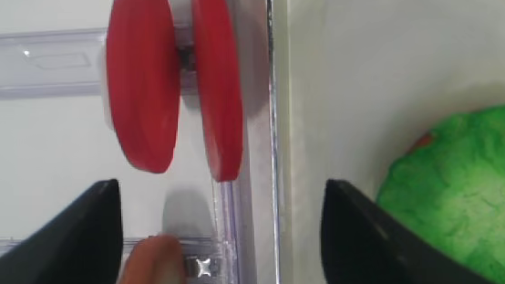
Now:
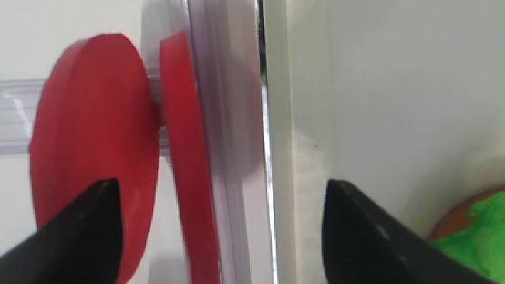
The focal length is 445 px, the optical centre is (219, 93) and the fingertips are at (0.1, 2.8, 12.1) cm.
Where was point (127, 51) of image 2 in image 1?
out of view
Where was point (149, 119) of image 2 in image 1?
[174, 61]
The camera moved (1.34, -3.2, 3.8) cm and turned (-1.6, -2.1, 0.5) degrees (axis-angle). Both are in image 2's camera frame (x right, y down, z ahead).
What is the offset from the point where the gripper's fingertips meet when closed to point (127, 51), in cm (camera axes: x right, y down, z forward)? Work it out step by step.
Same point in image 1: out of view, so can't triangulate
Depth ≈ 15.3 cm
Right of the camera = (x − centre x) × depth / focal length = (127 − 219) × 15.3 / 445 = -3.2 cm
Down from the camera = (y − centre y) × depth / focal length = (51 − 93) × 15.3 / 445 = -1.4 cm
From the fingertips = (right, down, depth) − fingertips = (-3.2, -1.4, 15.3) − (0.1, 2.8, 12.1) = (-3.3, -4.2, 3.2) cm
Between the fingers? no
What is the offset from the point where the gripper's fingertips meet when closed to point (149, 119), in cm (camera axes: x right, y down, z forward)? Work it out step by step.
Same point in image 1: (174, 61)
Lens distortion: small
With the camera's turn undone = (174, 61) rotated by (1.6, 2.1, -0.5) degrees = (190, 49)
Parallax in y = 49 − 119 = -70 px
Pixels from centre = 49 − 93 = -44 px
Depth = (focal length × move down − pixels from centre × move ahead) / parallax = (445 × (-3.2) − (-44) × 3.8) / (-70) = (-1424 − (-167.2)) / (-70) = -1256.8 / (-70) = 18.0 cm
Right of the camera = (x − centre x) × depth / focal length = (149 − 219) × 18.0 / 445 = -2.8 cm
Down from the camera = (y − centre y) × depth / focal length = (119 − 93) × 18.0 / 445 = 1.1 cm
From the fingertips = (right, down, depth) − fingertips = (-2.8, 1.1, 18.0) − (0.1, 2.8, 12.1) = (-2.9, -1.7, 5.9) cm
Between the fingers? no
